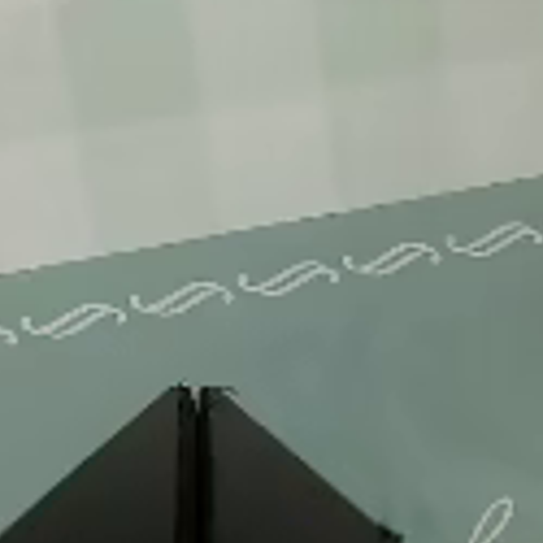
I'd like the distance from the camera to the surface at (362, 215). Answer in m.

roughly 0.34 m

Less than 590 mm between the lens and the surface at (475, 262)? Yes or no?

yes

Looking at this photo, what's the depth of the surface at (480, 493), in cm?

roughly 37 cm

